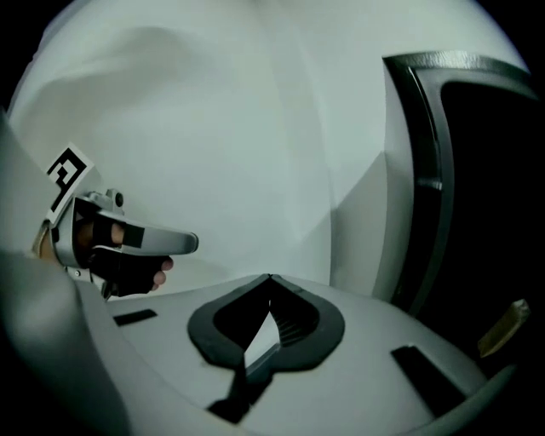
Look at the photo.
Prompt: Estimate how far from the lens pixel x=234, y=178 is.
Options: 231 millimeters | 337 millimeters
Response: 337 millimeters

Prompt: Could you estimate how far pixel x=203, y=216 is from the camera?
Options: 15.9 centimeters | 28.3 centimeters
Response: 28.3 centimeters

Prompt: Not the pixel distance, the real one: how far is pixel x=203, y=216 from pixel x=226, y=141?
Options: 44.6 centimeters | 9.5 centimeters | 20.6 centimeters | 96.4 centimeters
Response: 20.6 centimeters

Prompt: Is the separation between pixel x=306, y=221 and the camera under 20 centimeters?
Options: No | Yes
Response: No

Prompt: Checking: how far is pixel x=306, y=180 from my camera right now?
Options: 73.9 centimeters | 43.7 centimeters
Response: 43.7 centimeters

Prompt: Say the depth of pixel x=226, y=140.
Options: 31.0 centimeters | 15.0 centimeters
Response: 31.0 centimeters

